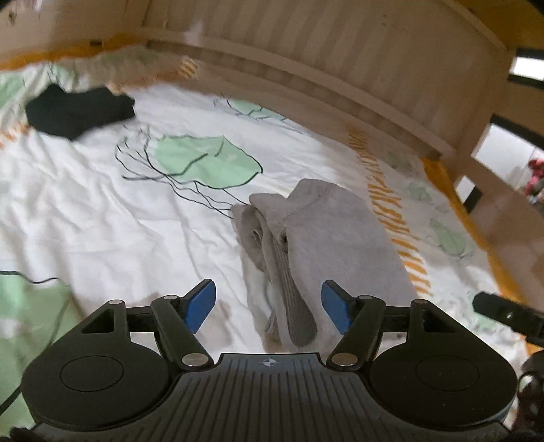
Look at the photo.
depth reading for the surface at (302, 149): 26 inches
the surface at (261, 147) depth from viewpoint: 24 inches
measured depth of the surface at (292, 228): 10 inches
the surface at (220, 256)/the surface at (374, 63) closer to camera: the surface at (220, 256)
Distance (the surface at (103, 182), the surface at (261, 147)): 16 inches
farther target (the surface at (420, 228), the surface at (103, 182)): the surface at (420, 228)
the surface at (420, 228) ↔ the surface at (292, 228) distance: 18 inches
